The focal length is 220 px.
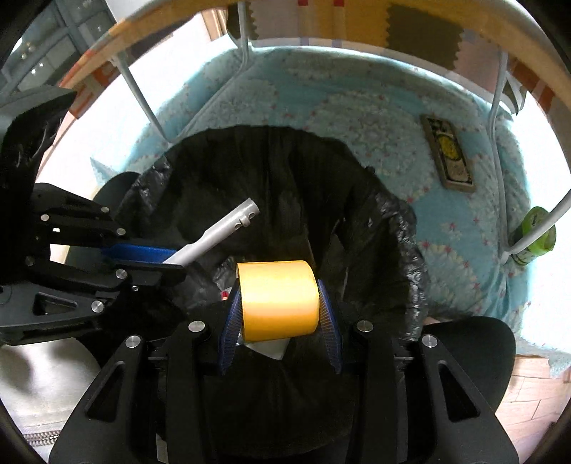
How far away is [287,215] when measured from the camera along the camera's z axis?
164 mm

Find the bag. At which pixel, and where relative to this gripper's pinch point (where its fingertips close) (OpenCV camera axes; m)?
[285,171], offset (-0.001, -0.076, 0.009)

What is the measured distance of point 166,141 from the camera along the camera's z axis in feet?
1.29

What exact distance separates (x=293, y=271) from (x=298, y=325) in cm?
2.9

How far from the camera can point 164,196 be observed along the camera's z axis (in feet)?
0.53

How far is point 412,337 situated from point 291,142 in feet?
0.42

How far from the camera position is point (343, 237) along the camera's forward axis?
138mm

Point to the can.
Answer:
(533,218)

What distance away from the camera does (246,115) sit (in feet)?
1.20

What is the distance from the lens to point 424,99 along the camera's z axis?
32.0 cm

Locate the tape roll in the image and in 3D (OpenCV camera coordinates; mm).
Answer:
(278, 296), at (-3, 31, 105)

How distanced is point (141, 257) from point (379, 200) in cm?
15.2

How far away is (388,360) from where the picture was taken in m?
0.06

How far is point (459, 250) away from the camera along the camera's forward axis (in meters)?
0.23

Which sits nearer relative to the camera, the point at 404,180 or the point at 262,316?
the point at 262,316

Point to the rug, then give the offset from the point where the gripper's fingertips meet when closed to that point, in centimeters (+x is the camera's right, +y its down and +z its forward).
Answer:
(357,106), offset (12.6, -25.9, 19.7)

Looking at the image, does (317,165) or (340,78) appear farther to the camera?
(340,78)

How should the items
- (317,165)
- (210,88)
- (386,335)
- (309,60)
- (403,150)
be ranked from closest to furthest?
(386,335) → (317,165) → (403,150) → (309,60) → (210,88)

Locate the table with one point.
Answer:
[357,25]

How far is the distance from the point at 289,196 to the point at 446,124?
38.3 centimetres

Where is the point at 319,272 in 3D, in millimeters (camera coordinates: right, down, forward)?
(30, 34, 185)

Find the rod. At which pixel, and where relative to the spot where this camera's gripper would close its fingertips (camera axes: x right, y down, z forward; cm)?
[221,232], offset (-4.4, -3.7, 1.6)

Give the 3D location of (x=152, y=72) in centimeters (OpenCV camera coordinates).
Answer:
(-50.2, -60.6, 54.6)
